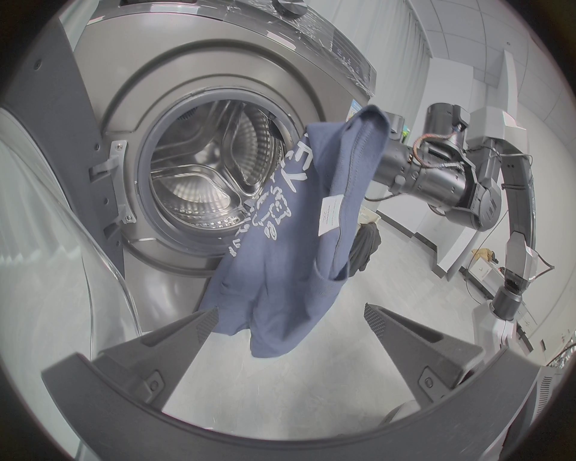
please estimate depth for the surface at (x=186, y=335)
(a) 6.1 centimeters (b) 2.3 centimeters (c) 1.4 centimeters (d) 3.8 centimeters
a
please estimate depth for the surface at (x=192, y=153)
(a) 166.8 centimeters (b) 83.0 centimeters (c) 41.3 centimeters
c
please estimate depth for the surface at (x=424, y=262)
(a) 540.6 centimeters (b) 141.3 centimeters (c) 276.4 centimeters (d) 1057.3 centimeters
b
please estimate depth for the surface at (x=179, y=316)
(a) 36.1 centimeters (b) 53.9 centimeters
a
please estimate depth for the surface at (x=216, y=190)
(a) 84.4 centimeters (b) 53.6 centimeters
b
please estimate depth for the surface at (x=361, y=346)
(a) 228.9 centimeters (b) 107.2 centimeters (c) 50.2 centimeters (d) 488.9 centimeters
c
